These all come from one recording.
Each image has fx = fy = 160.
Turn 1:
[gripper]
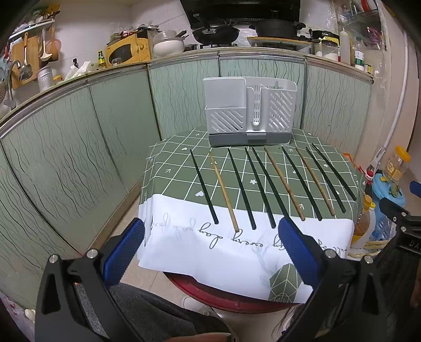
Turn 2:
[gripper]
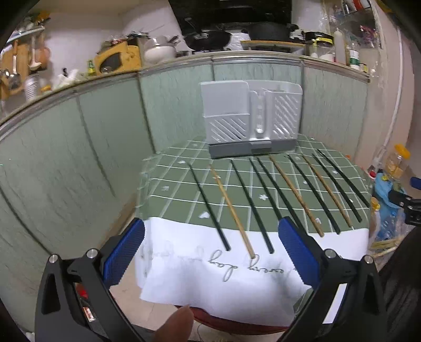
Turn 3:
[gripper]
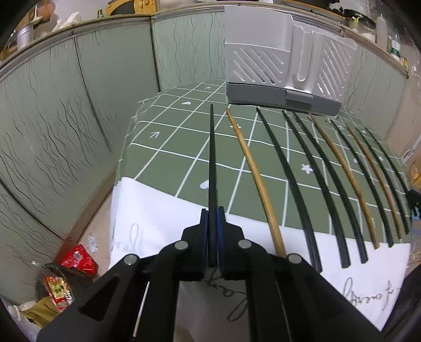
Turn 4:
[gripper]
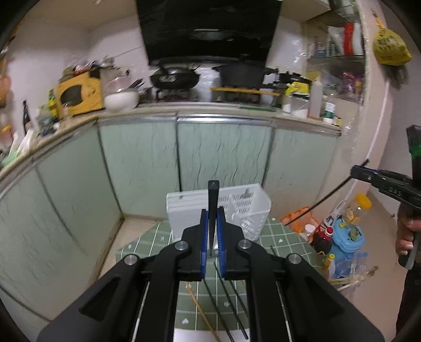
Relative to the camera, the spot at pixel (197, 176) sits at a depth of 843mm.
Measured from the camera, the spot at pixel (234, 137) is 732mm away.
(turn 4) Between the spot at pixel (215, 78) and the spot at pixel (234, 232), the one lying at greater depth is the spot at pixel (215, 78).
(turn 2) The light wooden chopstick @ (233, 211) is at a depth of 260mm.
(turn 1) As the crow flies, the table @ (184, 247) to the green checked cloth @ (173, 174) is 179mm.
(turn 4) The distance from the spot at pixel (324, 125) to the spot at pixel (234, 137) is 506mm.
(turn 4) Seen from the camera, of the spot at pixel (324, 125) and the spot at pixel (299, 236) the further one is the spot at pixel (324, 125).
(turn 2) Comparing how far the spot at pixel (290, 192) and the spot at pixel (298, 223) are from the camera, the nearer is the spot at pixel (298, 223).
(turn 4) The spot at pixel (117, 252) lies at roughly 397mm from the camera.
